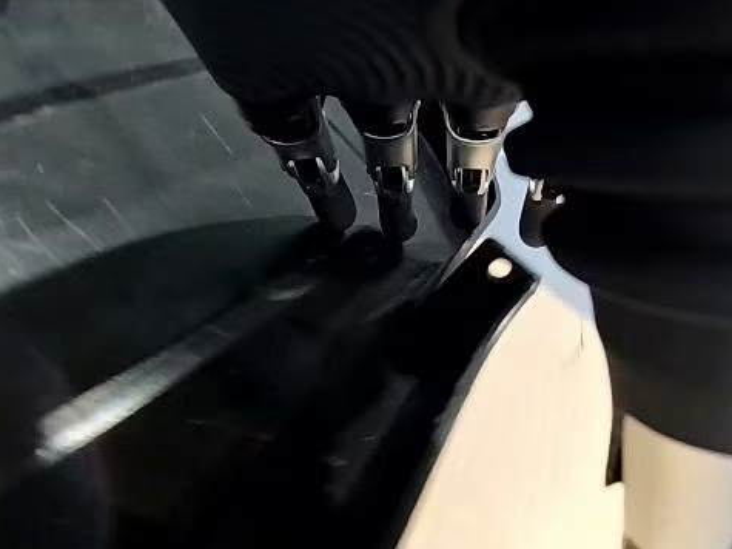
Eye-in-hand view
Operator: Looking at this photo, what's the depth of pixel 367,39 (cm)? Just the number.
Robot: 6.8
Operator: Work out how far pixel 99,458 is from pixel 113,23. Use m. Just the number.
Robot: 0.132
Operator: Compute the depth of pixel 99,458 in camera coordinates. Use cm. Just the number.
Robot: 10.7
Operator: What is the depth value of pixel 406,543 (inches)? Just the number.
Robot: 4.1
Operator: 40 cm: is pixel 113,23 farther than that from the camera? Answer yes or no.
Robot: no
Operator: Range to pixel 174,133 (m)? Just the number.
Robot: 0.167
